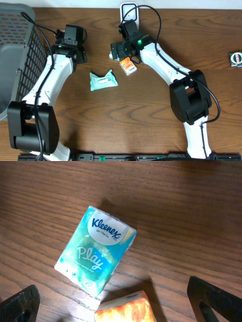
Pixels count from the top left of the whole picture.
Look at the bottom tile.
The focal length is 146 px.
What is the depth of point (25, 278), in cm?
18.0
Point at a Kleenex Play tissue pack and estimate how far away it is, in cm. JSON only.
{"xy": [97, 255], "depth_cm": 13.3}
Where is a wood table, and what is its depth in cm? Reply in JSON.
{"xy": [200, 205], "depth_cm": 14.5}
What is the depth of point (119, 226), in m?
0.132
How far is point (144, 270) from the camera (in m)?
0.153
